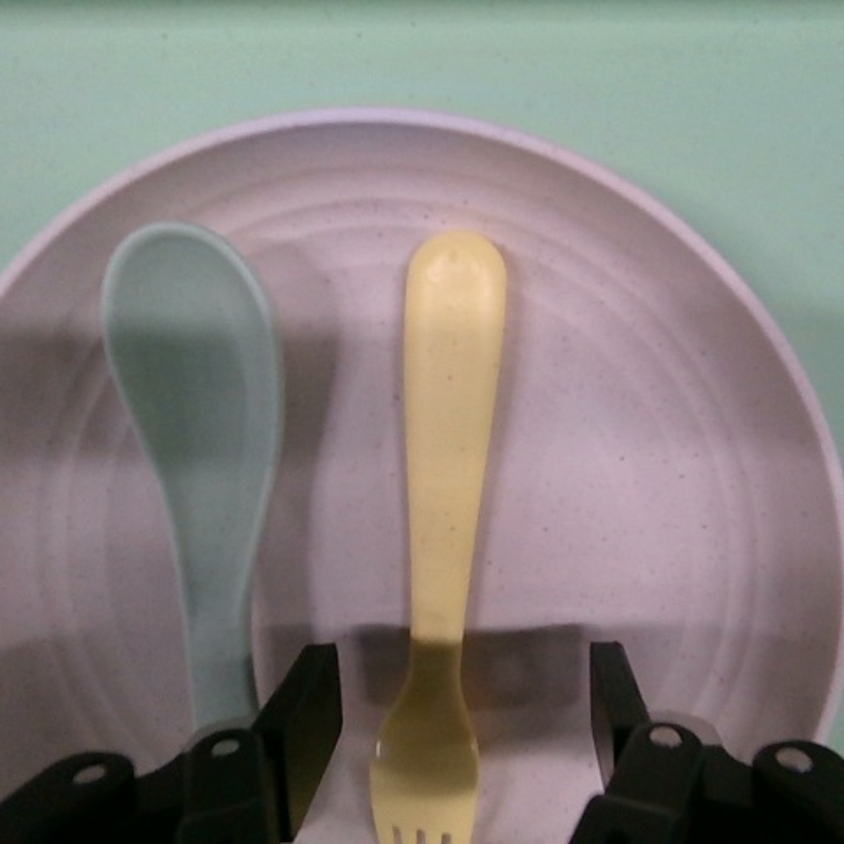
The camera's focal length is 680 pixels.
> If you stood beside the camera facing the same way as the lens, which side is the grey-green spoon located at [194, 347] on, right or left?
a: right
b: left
b
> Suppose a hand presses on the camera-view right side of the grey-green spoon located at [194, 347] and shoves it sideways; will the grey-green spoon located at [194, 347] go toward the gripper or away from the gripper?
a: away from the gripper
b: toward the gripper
a
